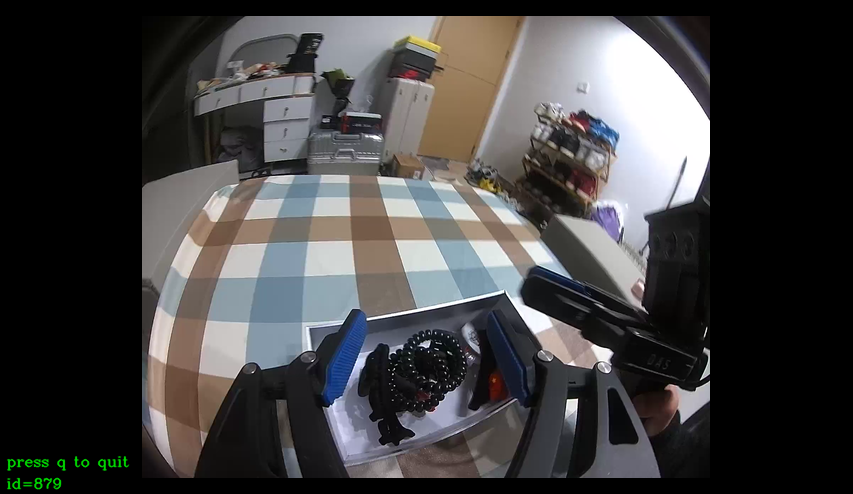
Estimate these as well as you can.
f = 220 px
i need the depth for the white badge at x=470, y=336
20.9 cm
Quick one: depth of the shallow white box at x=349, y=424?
13.3 cm
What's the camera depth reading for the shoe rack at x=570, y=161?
120.6 cm
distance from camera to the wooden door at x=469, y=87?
166.3 cm
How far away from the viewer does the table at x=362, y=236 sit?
30.8 cm
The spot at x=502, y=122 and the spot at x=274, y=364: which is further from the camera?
the spot at x=502, y=122
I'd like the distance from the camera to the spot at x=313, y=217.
31.2 cm
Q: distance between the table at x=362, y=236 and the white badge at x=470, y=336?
20.3 cm
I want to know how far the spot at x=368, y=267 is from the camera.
26.9 cm
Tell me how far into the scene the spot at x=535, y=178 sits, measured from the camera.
153.2 cm
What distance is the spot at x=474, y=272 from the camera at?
31.5 cm
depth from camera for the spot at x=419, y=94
119.4 cm
